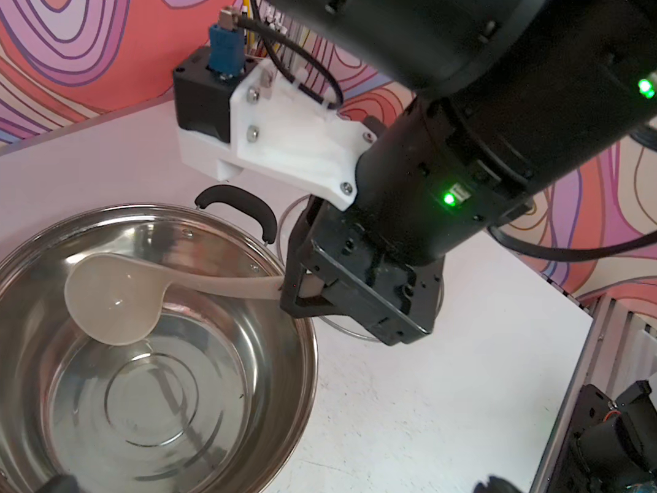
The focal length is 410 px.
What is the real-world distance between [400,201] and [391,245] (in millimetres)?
21

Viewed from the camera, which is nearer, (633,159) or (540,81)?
(540,81)

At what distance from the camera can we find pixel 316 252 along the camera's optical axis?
169mm

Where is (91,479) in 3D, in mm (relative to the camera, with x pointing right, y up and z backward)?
(-204, -187, -321)

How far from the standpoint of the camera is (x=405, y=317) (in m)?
0.180

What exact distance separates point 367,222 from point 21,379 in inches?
12.30

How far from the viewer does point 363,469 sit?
0.409 metres

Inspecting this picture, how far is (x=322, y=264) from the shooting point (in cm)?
17.2

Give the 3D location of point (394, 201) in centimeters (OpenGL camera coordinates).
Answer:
(2.6, 1.7, -17.6)

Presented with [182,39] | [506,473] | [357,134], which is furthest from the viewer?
[182,39]

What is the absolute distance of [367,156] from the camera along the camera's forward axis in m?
0.188

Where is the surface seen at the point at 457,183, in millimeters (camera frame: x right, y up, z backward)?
(47, 21, -162)

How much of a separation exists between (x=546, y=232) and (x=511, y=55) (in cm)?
67.9

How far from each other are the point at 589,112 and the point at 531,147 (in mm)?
17

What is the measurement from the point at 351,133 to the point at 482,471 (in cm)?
40.6

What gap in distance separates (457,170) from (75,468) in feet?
1.215

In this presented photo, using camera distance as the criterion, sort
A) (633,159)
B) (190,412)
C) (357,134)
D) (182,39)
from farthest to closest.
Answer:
(182,39) > (633,159) > (190,412) > (357,134)

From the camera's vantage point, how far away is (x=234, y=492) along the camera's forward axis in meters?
0.268

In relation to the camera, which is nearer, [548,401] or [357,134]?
[357,134]

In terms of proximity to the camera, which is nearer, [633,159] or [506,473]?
[506,473]

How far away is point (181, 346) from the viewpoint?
415 millimetres

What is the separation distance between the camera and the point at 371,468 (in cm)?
41.3

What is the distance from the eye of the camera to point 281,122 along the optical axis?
0.188 meters
